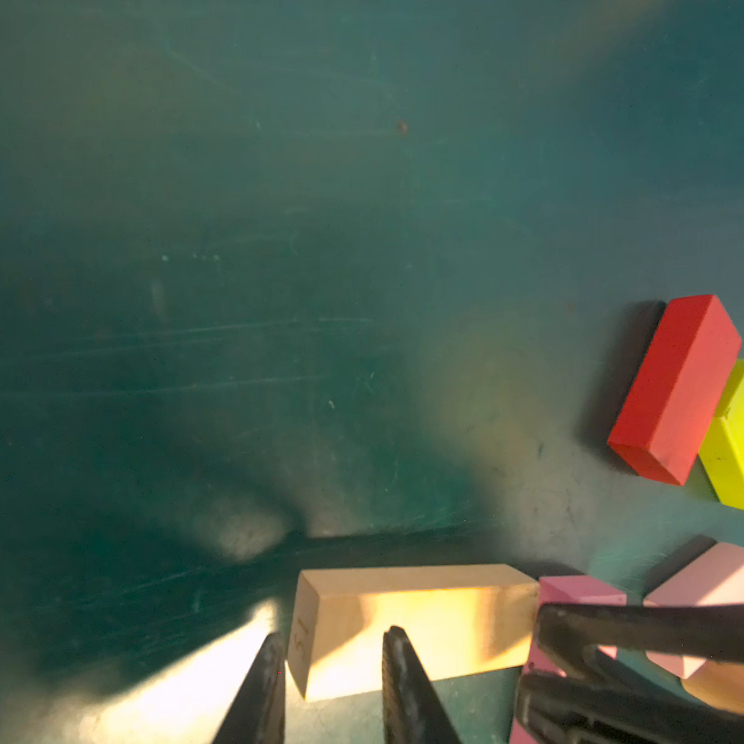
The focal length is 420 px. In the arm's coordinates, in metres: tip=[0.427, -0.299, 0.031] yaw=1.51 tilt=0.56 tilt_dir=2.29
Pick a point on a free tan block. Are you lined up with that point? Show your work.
Free tan block: at (466, 611)
Spot straight below the gripper: (325, 637)
Error right in the image ≈ 0.041 m
Error up in the image ≈ -0.003 m
Image right, in the arm's axes = (cos(yaw), sin(yaw)) = (cos(1.51), sin(1.51)) = (0.061, 0.998)
Image up, in the arm's axes = (-sin(yaw), cos(yaw)) = (-0.998, 0.061)
Move = error right · image right + error up · image up = 0.041 · (0.061, 0.998) + (-0.003) · (-0.998, 0.061) = (0.005, 0.041) m
Goal = tip + move = (0.427, -0.299) + (0.005, 0.041) = (0.432, -0.258) m
Length of the move = √(0.005² + 0.041²) = 0.041 m
Lined up (within 0.02 m)? 0.041 ≥ 0.02, so no
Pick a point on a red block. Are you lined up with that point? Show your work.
Red block: at (673, 398)
Spot straight below the gripper: (325, 637)
Error right in the image ≈ 0.134 m
Error up in the image ≈ 0.046 m
Image right, in the arm's axes = (cos(yaw), sin(yaw)) = (cos(1.51), sin(1.51)) = (0.061, 0.998)
Image up, in the arm's axes = (-sin(yaw), cos(yaw)) = (-0.998, 0.061)
Move = error right · image right + error up · image up = 0.134 · (0.061, 0.998) + 0.046 · (-0.998, 0.061) = (-0.038, 0.137) m
Goal = tip + move = (0.427, -0.299) + (-0.038, 0.137) = (0.389, -0.162) m
Length of the move = √((-0.038)² + 0.137²) = 0.142 m
Lined up (within 0.02 m)? 0.142 ≥ 0.02, so no
